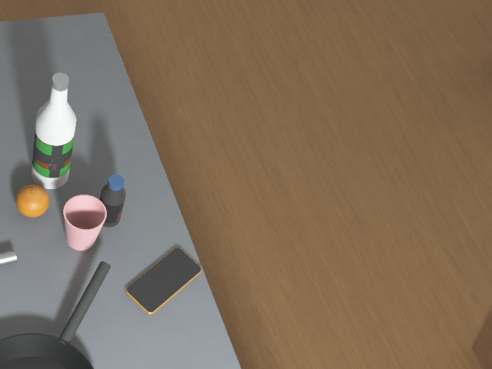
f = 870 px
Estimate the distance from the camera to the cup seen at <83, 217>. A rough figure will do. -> The depth is 6 feet.
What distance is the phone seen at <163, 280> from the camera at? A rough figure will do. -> The depth is 6 feet.
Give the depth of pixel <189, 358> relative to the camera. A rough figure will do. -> 5 feet.
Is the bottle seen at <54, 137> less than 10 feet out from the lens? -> Yes
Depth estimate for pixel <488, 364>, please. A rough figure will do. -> I'd say 9 feet.
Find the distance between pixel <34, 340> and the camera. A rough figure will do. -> About 5 feet.
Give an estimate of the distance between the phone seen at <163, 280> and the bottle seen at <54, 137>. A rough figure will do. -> Approximately 1 foot.
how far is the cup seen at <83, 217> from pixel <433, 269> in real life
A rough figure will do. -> Roughly 5 feet.
